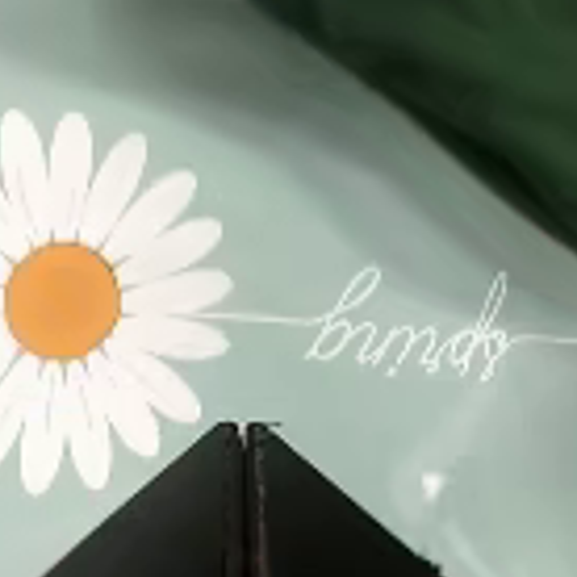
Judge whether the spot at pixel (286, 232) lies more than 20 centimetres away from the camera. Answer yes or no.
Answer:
Yes.
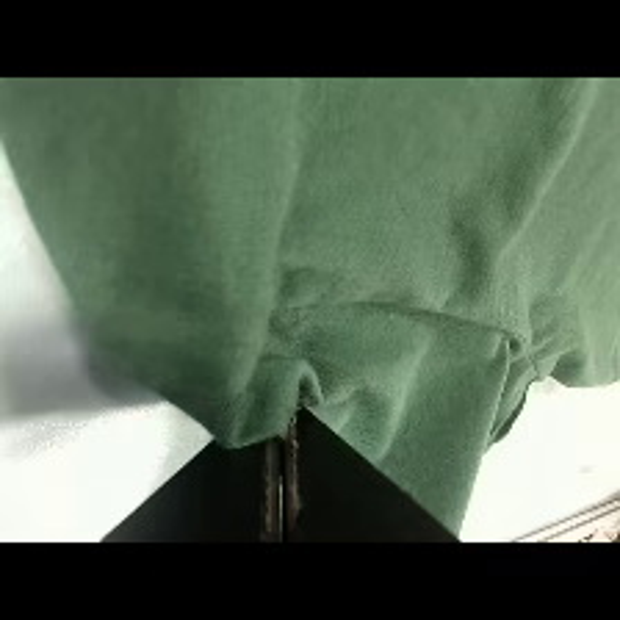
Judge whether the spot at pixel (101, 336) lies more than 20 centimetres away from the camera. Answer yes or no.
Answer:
No.
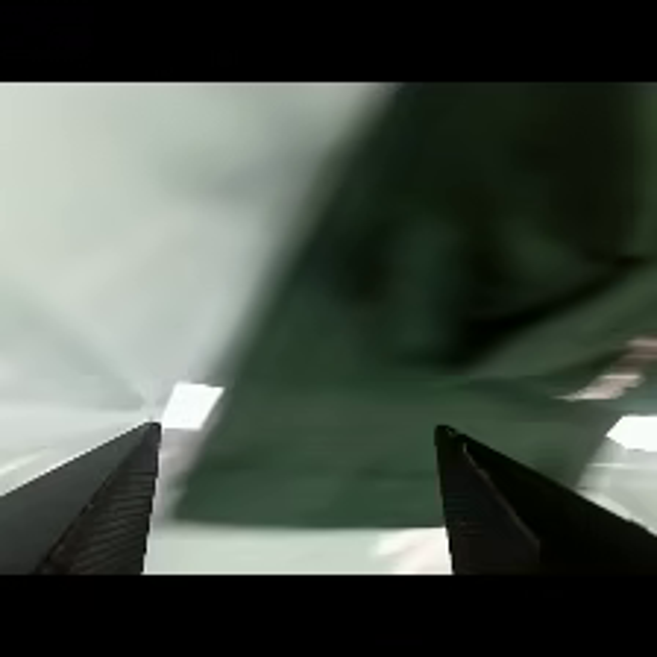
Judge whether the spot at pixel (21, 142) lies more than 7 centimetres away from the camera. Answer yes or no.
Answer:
Yes.
